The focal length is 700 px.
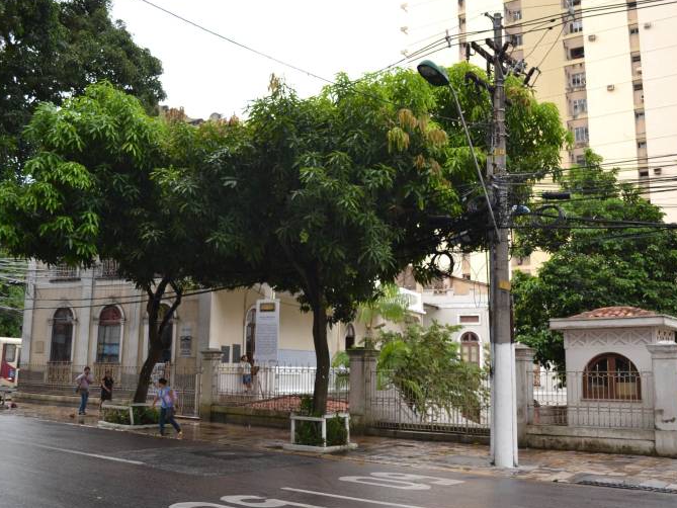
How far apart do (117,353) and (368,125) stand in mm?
19509

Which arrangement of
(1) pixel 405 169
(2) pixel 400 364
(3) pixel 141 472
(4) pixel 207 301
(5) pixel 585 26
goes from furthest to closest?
(5) pixel 585 26, (4) pixel 207 301, (2) pixel 400 364, (1) pixel 405 169, (3) pixel 141 472

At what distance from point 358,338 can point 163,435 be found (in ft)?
62.1

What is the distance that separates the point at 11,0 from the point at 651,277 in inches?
780

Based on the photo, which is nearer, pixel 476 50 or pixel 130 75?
pixel 476 50

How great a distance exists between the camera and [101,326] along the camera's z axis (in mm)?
29792

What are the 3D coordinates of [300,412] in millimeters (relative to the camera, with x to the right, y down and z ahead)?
(-944, 3890, 17131)

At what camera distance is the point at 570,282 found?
2237 centimetres

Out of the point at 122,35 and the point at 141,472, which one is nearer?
the point at 141,472

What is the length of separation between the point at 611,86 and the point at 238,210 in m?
43.4

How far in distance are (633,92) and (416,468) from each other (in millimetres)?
43896

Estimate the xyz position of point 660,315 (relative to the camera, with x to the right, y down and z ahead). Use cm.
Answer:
(700, 133, 1506)

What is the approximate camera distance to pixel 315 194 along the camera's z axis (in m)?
12.5

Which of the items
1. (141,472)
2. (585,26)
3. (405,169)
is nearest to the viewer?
(141,472)

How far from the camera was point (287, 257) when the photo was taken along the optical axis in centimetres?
1538

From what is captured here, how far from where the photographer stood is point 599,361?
15.7 metres

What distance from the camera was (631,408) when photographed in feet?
48.6

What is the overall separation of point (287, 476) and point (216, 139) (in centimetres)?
706

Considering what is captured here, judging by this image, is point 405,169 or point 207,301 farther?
point 207,301

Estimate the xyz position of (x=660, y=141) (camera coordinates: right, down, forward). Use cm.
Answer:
(2171, -761, 4675)

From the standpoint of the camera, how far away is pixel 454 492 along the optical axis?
1003cm

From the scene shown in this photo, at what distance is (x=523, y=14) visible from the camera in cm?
5475

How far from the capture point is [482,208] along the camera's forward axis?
47.6ft
